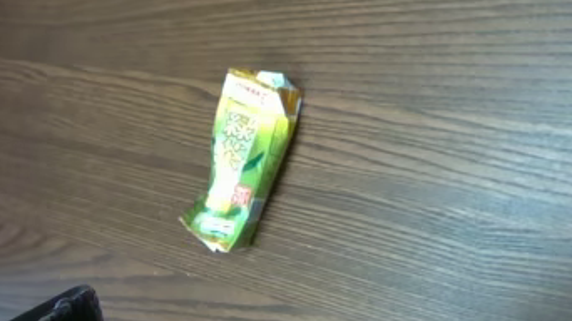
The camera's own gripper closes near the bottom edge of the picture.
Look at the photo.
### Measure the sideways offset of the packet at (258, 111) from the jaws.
left 8.1 centimeters

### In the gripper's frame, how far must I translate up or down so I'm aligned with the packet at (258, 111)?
down 9.6 centimeters

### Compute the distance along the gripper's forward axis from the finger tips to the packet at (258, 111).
30.6 centimeters

